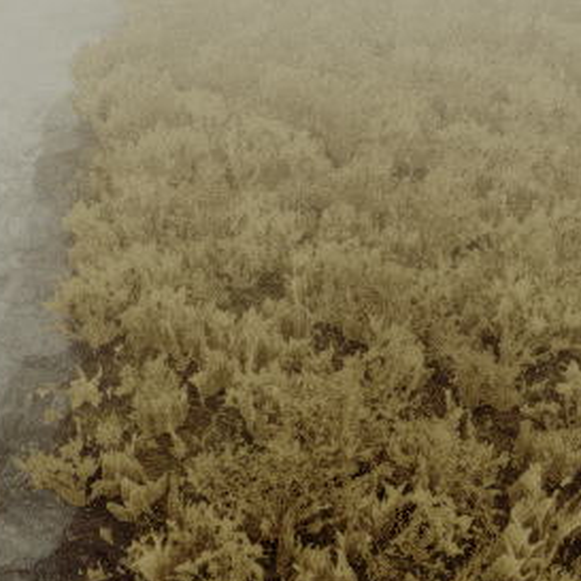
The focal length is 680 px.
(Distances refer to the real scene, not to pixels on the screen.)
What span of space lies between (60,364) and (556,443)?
2.97 meters

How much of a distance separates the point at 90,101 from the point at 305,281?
4.05 metres

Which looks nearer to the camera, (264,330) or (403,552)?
(403,552)

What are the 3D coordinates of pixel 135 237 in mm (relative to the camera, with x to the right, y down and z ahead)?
(-1318, -445, 5554)

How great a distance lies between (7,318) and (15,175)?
250 cm

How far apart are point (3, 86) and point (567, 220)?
725cm

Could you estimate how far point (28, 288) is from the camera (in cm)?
515

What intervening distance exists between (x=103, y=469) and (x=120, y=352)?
1.11 m

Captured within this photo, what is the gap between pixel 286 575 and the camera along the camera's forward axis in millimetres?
3328

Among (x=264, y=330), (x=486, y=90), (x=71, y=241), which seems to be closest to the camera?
(x=264, y=330)

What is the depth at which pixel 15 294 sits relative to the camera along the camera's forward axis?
5089 mm

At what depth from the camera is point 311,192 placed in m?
6.21

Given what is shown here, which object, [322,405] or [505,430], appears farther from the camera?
[505,430]

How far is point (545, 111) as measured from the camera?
717 cm

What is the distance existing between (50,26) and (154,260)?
325 inches

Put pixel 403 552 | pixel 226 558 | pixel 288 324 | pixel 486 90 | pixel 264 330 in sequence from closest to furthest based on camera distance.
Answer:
pixel 226 558 → pixel 403 552 → pixel 264 330 → pixel 288 324 → pixel 486 90

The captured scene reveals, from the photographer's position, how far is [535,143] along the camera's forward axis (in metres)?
6.37

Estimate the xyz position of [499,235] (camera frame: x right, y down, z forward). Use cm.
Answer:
(156, -43, 588)

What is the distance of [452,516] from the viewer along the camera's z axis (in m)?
3.21

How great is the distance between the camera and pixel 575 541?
12.2ft

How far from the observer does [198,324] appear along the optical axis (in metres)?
4.40

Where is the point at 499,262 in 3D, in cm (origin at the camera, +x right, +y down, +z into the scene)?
(138, -19, 522)

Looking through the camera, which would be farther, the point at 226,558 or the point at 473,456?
the point at 473,456
